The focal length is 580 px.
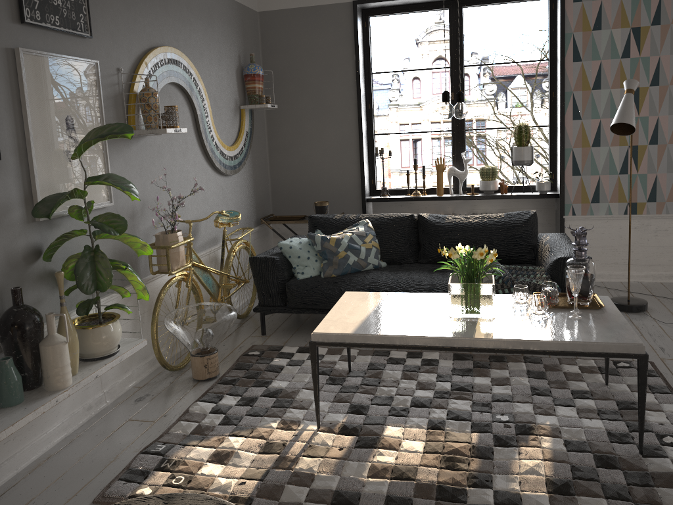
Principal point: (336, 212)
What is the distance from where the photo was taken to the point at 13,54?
2.66 meters

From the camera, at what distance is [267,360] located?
371cm

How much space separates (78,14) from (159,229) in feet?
4.60

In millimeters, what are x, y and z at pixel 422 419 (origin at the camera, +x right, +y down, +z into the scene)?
(425, 1014, 2858)

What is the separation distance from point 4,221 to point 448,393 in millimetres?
2339

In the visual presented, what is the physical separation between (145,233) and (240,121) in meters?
1.80

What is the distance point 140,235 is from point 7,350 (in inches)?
48.7

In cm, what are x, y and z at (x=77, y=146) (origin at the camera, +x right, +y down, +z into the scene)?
(-125, -32, 280)

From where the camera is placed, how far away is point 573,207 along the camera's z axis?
204 inches

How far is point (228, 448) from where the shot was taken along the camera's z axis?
8.80 ft

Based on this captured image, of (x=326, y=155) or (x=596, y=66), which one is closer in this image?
(x=596, y=66)

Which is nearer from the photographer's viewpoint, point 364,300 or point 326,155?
point 364,300

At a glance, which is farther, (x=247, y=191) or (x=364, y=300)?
(x=247, y=191)

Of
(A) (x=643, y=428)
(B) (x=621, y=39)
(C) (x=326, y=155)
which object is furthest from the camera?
(C) (x=326, y=155)

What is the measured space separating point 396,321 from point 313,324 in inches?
66.4

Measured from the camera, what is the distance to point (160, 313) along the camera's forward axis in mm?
3826

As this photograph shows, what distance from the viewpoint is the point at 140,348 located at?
3.06 metres

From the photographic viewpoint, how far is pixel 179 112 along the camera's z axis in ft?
13.5

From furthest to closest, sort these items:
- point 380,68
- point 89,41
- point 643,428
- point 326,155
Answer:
point 380,68, point 326,155, point 89,41, point 643,428

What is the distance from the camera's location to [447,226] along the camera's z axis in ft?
14.3

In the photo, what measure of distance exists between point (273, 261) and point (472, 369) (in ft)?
5.13

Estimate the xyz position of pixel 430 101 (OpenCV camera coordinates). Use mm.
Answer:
(5752, -6776, 35465)

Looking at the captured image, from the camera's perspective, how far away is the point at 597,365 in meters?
3.38
